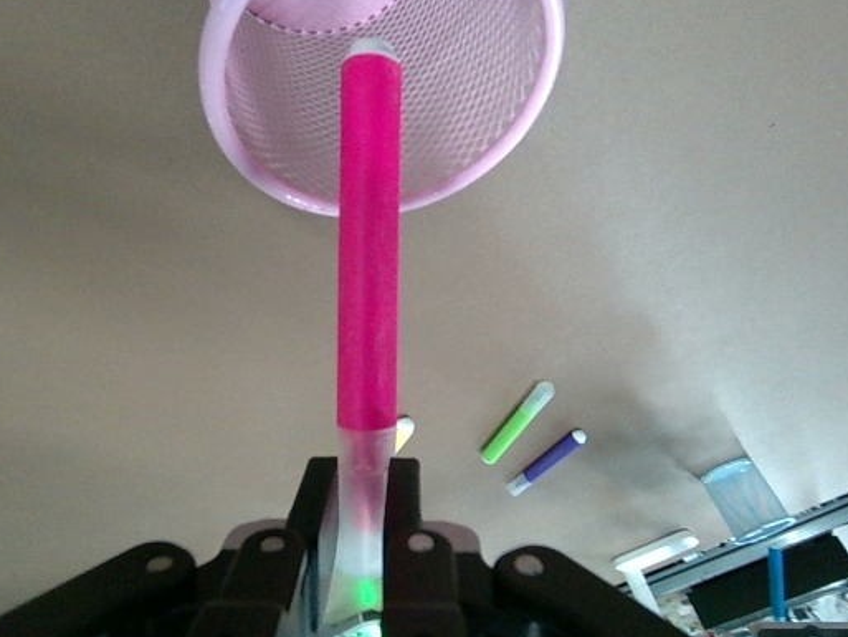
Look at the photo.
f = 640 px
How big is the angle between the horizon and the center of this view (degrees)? 33
